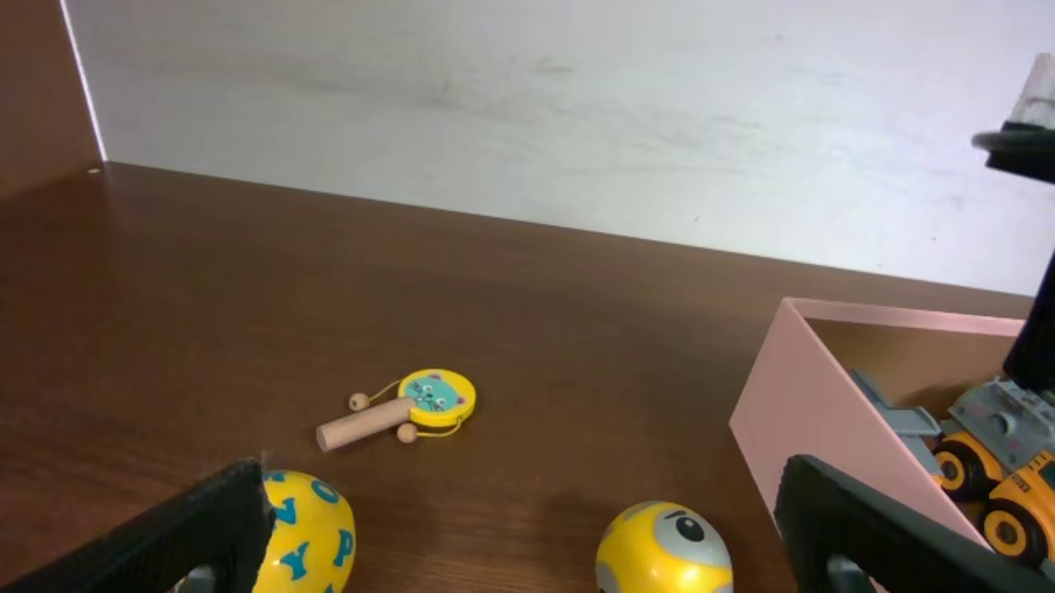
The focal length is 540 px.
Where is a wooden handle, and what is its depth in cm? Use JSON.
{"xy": [353, 427], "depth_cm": 30.5}
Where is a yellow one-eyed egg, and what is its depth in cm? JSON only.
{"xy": [661, 552], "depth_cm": 21.6}
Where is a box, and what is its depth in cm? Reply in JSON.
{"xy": [928, 353], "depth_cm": 33.2}
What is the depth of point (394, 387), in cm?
35.8
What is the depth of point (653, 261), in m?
0.579
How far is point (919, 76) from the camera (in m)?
0.515
